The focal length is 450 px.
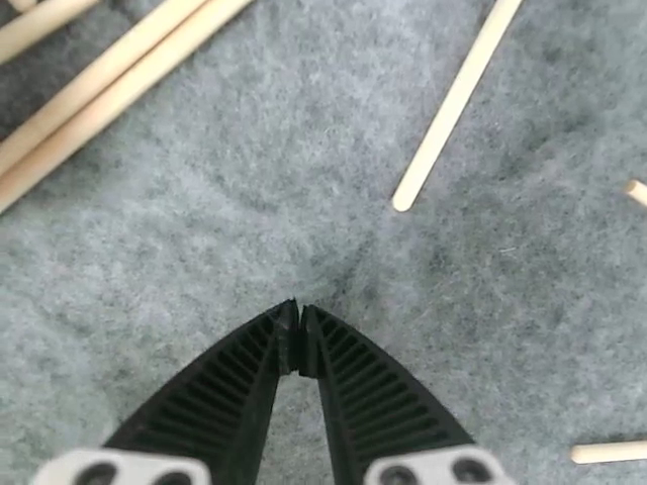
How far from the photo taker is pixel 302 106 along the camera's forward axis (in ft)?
0.395

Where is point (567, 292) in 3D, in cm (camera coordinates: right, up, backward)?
(7.3, -1.5, -14.3)

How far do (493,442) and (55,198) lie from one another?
0.495 ft

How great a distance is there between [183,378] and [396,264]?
0.067 m

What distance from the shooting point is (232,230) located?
125mm

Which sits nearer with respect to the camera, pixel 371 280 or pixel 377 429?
pixel 377 429

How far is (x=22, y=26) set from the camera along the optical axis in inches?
4.06

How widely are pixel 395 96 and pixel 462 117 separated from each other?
20 millimetres

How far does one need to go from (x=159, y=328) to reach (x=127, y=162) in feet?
0.152

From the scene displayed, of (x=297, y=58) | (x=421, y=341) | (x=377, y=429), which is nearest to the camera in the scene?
(x=377, y=429)

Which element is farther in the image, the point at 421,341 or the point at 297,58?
the point at 421,341

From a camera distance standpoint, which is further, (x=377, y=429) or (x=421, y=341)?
(x=421, y=341)

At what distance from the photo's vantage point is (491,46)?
0.122m

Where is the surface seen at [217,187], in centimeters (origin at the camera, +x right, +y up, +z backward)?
(-3.1, 1.5, -12.2)

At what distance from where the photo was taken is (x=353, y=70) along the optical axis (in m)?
0.120

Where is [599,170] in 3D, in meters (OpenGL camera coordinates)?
(0.078, 0.021, -0.135)

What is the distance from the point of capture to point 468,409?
14.8cm

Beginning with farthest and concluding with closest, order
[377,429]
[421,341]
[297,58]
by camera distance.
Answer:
[421,341] → [297,58] → [377,429]

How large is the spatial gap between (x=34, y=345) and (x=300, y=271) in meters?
0.075

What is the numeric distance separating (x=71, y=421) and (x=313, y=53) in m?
0.122

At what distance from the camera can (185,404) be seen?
86mm

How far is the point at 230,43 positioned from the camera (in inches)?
4.52

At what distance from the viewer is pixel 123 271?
4.86 inches
